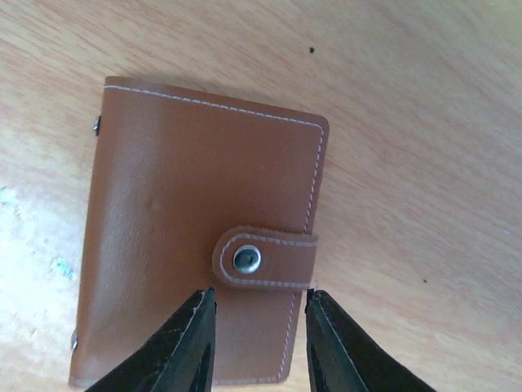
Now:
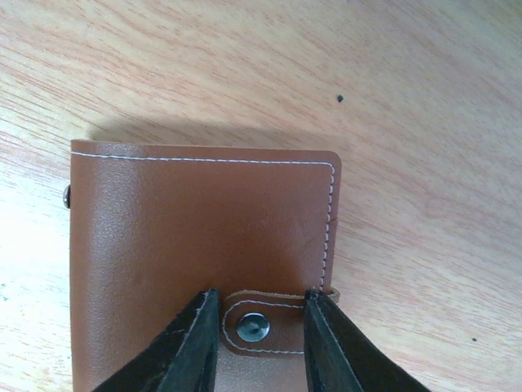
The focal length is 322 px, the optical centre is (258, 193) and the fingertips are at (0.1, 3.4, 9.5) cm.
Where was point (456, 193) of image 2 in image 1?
[409, 145]
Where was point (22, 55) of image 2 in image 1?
out of view
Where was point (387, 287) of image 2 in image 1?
[349, 224]
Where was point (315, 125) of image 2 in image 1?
[290, 71]
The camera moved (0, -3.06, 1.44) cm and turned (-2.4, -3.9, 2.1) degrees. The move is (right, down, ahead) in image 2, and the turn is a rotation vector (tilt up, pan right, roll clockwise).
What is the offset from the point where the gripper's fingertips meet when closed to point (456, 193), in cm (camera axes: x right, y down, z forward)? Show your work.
Same point in image 1: (409, 145)
Lens distortion: small
With the camera's turn undone = (409, 145) rotated by (2.4, 3.9, -2.1) degrees = (436, 123)
Parallax in y = 123 − 193 = -70 px
Pixels from centre = 123 − 193 = -70 px
Depth = (focal length × move down − pixels from centre × move ahead) / parallax = (322 × (-3.06) − (-70) × 1.44) / (-70) = (-985.32 − (-100.8)) / (-70) = -884.52 / (-70) = 12.6 cm
Right of the camera = (x − centre x) × depth / focal length = (456 − 258) × 12.6 / 322 = 7.7 cm
Down from the camera = (y − centre y) × depth / focal length = (193 − 193) × 12.6 / 322 = 0.0 cm
From the fingertips = (right, down, depth) − fingertips = (7.7, 0.0, 12.6) − (0.1, 3.4, 9.5) = (7.6, -3.4, 3.1) cm
Between the fingers? no
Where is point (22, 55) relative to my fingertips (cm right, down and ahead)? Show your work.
Same point in image 1: out of view, so can't triangulate
Estimated depth ≈ 8.6 cm
Right of the camera = (x − centre x) × depth / focal length = (22 − 258) × 8.6 / 322 = -6.3 cm
Down from the camera = (y − centre y) × depth / focal length = (55 − 193) × 8.6 / 322 = -3.7 cm
From the fingertips = (right, down, depth) − fingertips = (-6.3, -3.7, 8.6) − (0.1, 3.4, 9.5) = (-6.4, -7.1, -0.9) cm
Between the fingers? no
